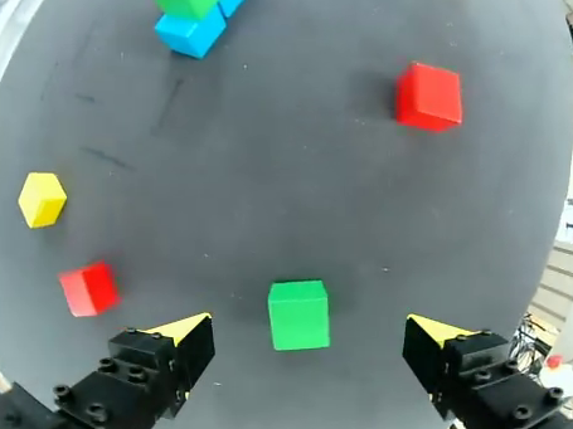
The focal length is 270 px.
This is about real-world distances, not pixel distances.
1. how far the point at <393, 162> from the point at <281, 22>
11.9 cm
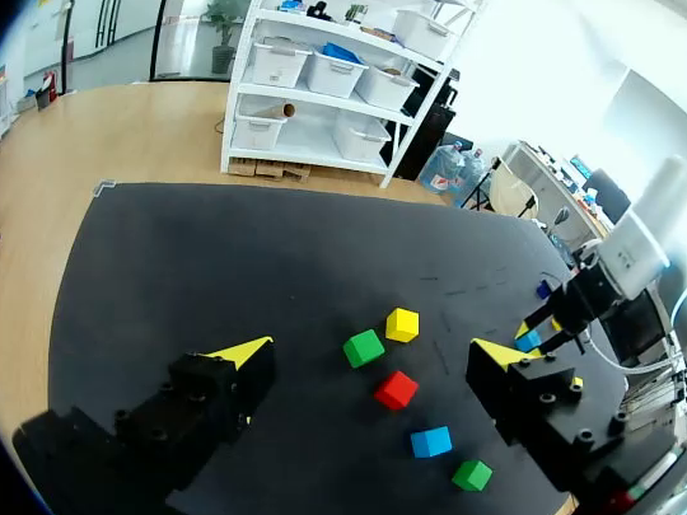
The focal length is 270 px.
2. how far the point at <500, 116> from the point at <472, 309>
281.4 cm
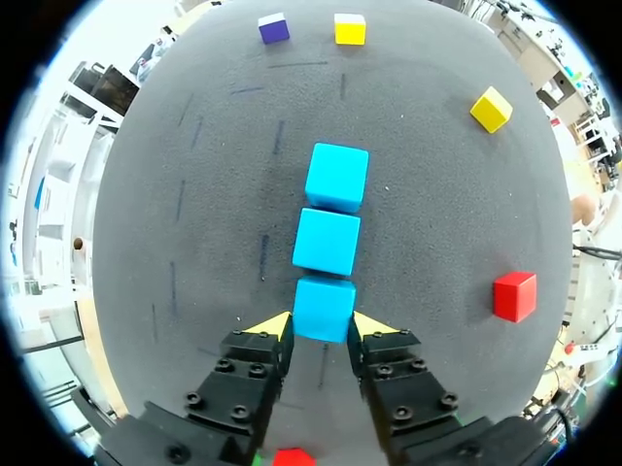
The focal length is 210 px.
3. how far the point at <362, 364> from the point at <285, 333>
3.8 cm
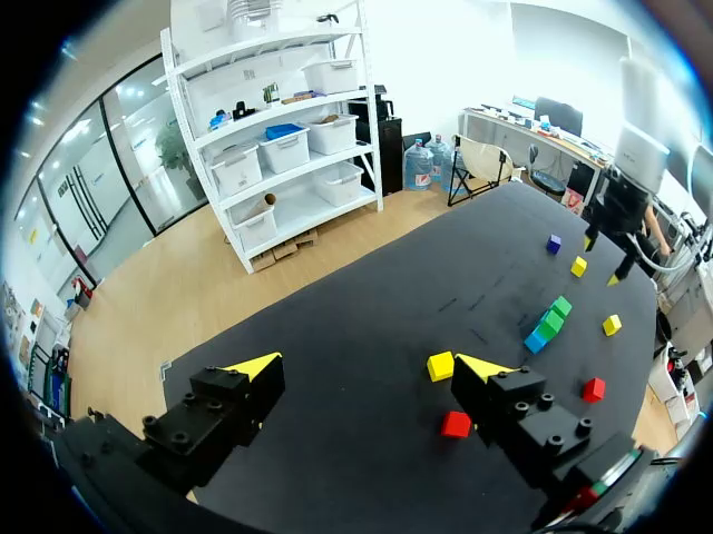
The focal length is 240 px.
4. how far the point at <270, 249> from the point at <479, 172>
161.0 cm
